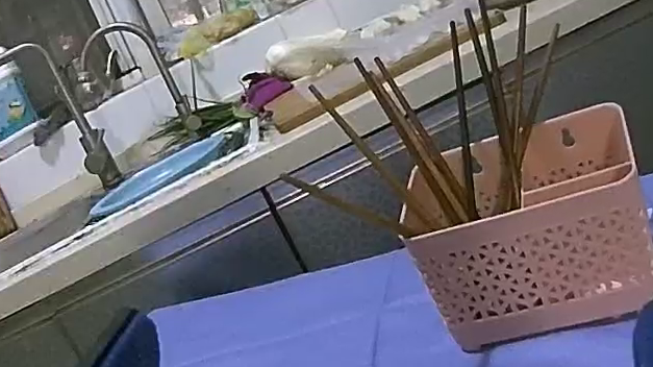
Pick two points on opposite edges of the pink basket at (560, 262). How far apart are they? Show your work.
Real size ≈ 15.4 cm
Opposite edges: (413, 258), (644, 202)
Size in pixels = sqrt((644 - 413)^2 + (258 - 202)^2) = 238 px
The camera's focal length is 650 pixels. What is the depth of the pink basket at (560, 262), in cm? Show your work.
Distance from the camera = focal length * real size / size in pixels = 650 * 15.4 / 238 = 42.1 cm
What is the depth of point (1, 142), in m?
1.239
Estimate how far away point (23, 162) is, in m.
1.253
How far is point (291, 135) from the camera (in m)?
0.873
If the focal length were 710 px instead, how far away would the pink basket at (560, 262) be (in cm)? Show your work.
Distance from the camera = focal length * real size / size in pixels = 710 * 15.4 / 238 = 45.9 cm
